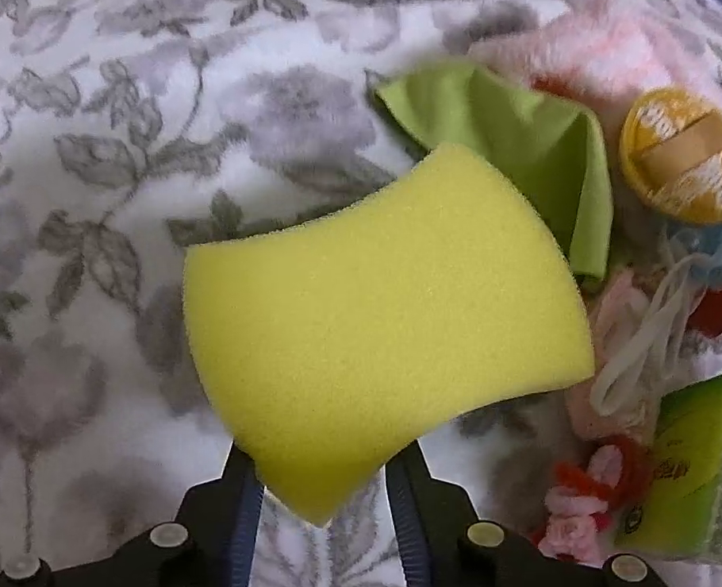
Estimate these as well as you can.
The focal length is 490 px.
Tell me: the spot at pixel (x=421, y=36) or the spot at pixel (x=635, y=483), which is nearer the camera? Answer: The spot at pixel (x=635, y=483)
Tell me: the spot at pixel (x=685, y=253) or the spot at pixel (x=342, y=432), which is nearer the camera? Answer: The spot at pixel (x=342, y=432)
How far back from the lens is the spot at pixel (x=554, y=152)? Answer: ~16.2 centimetres
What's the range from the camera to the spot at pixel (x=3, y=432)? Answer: ~14.6 centimetres
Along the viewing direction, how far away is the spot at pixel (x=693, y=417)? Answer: ~14.0 centimetres
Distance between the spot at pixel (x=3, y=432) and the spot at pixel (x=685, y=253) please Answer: ~26.2 centimetres
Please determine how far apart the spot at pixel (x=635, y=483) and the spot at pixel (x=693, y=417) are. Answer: ~3.1 centimetres
